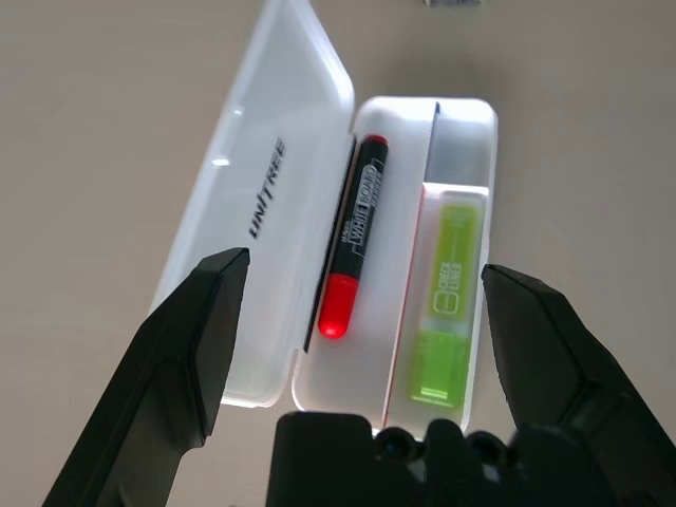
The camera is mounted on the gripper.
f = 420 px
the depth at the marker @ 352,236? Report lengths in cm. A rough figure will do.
23 cm.
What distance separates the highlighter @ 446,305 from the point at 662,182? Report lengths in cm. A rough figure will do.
14 cm.
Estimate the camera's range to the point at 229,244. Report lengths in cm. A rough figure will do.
18 cm.
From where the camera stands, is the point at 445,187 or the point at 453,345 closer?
The point at 453,345.
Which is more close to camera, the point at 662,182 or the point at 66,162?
The point at 662,182.
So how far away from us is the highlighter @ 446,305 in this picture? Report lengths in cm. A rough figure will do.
21 cm.
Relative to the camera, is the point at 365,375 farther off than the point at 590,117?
No.
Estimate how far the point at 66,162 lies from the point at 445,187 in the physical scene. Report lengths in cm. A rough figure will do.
30 cm.
